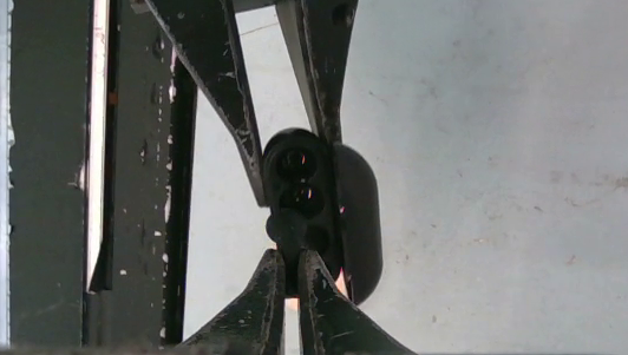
What's the depth to the point at x=260, y=196?
Answer:
199 mm.
What's the depth to the point at x=502, y=185?
Answer:
314 mm.
What's the depth to the point at x=460, y=160?
Answer:
315 mm.
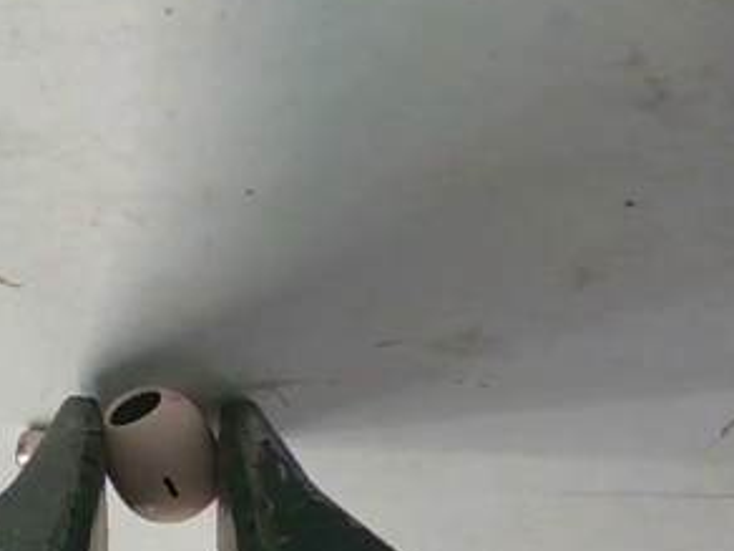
What's the depth to the point at x=468, y=537?
Answer:
174 mm.
What's the depth to the point at x=56, y=350?
Answer:
139 mm.
What's the depth to the point at x=436, y=293?
Answer:
129 mm.
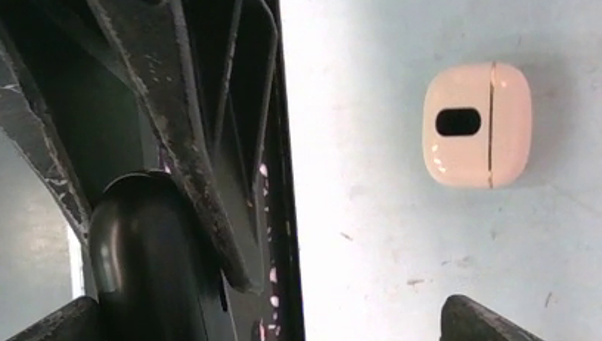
What's the depth to the point at x=474, y=236?
Answer:
290 mm.
What's the depth to the point at x=12, y=207?
Answer:
383 mm.
What's the depth to the point at x=192, y=211?
Answer:
148 mm.
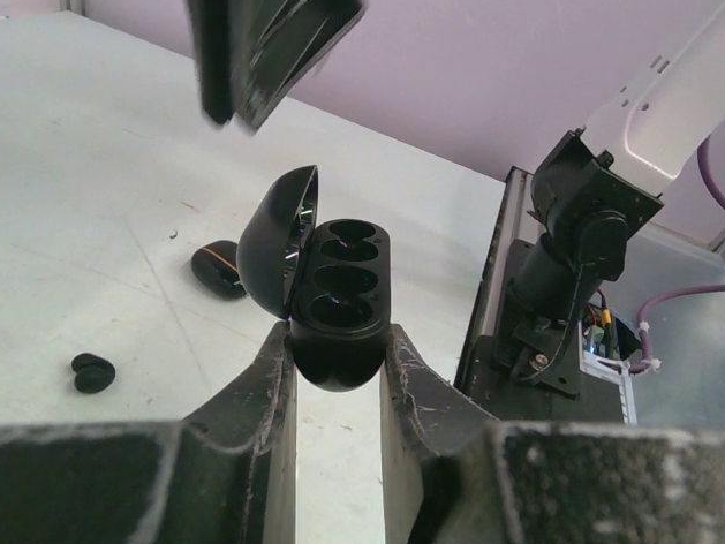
What's the depth to the point at x=326, y=308?
Answer:
119 mm.
What's the depth to the point at x=427, y=247?
Answer:
496 mm.
What's the depth to the point at x=70, y=77?
Answer:
578 mm.
